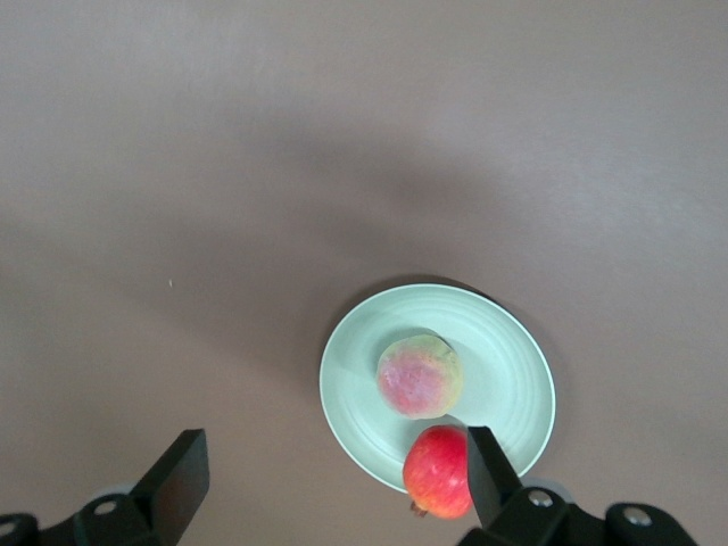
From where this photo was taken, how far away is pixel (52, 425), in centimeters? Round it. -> About 61 cm
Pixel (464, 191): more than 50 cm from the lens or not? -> No
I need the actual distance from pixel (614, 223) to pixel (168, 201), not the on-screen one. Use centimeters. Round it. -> About 44 cm
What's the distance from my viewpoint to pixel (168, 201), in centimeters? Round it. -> About 48 cm
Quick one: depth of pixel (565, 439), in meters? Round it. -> About 0.41 m
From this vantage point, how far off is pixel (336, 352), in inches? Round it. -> About 17 in
